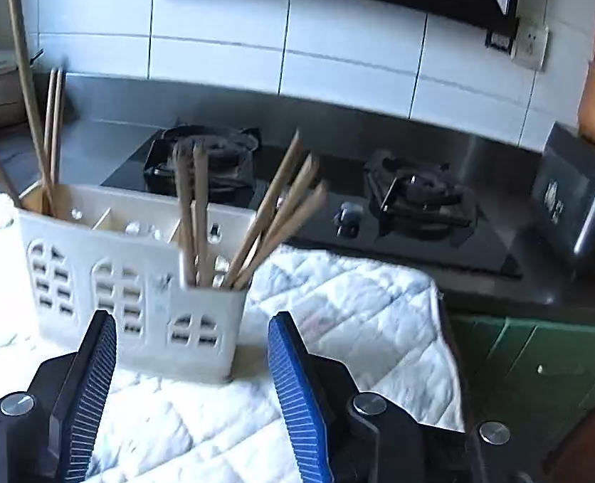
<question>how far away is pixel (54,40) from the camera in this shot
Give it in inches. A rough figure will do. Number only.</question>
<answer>37</answer>
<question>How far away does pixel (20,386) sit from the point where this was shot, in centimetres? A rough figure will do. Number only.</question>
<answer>30</answer>
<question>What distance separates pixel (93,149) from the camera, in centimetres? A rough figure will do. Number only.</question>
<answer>84</answer>
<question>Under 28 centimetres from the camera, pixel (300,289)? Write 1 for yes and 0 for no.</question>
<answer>0</answer>
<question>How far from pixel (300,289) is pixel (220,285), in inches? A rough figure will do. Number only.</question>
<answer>8</answer>
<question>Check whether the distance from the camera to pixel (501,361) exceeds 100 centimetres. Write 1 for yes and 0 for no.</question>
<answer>0</answer>
